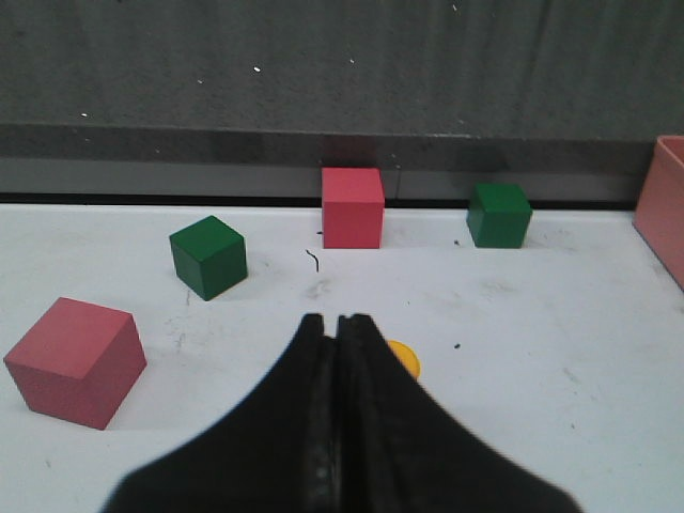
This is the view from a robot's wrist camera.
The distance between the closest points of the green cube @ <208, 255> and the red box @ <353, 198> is 8.3 cm.
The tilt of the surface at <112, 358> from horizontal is 89 degrees.
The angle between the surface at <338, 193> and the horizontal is 2 degrees.
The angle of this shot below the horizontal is 41 degrees.
